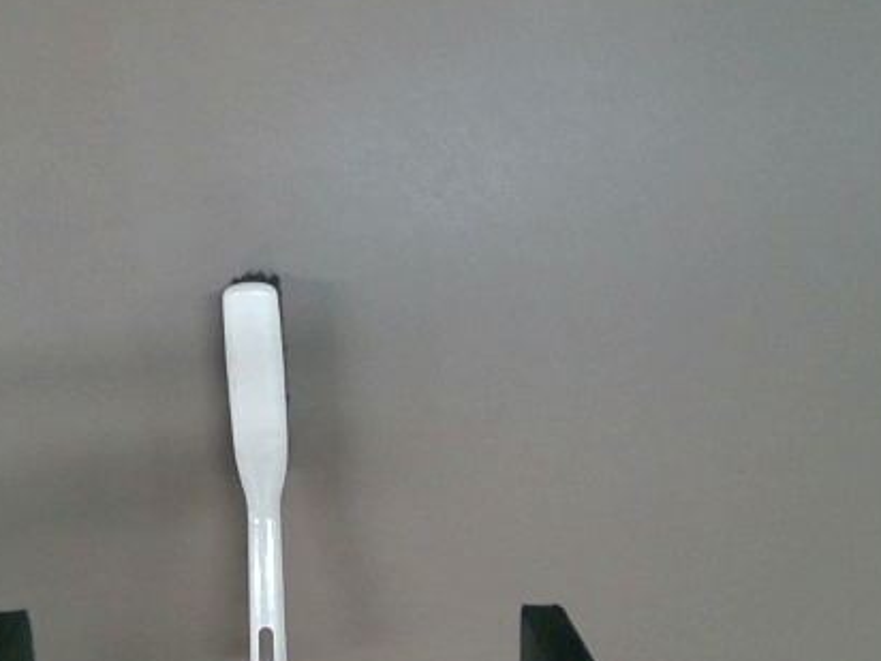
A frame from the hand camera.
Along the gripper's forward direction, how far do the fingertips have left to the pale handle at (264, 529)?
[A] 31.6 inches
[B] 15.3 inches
B
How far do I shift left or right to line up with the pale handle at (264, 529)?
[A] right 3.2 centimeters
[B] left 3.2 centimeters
B
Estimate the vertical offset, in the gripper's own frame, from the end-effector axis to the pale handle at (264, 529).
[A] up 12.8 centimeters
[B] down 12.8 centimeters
B
